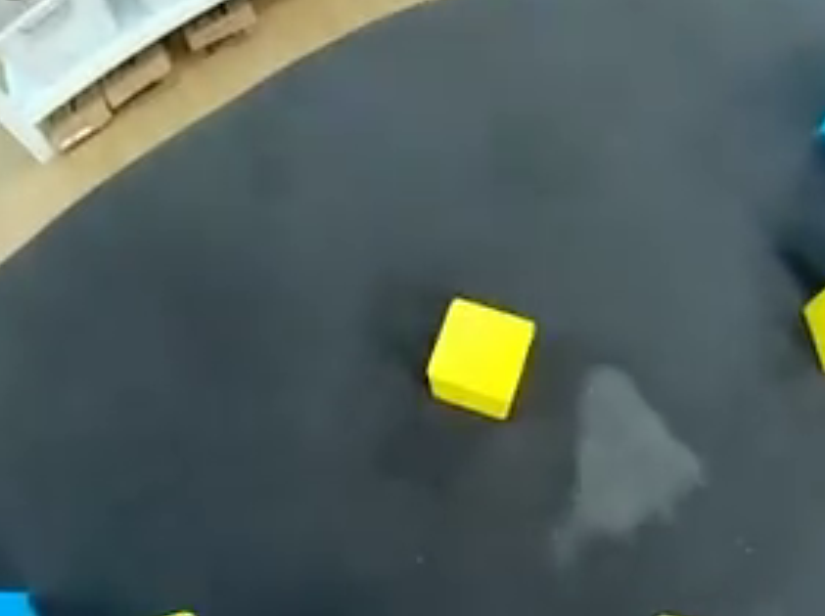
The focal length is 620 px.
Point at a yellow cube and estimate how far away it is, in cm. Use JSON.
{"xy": [482, 350], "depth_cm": 21.1}
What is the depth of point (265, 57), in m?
1.232
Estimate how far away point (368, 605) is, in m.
0.219
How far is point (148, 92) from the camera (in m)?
1.237
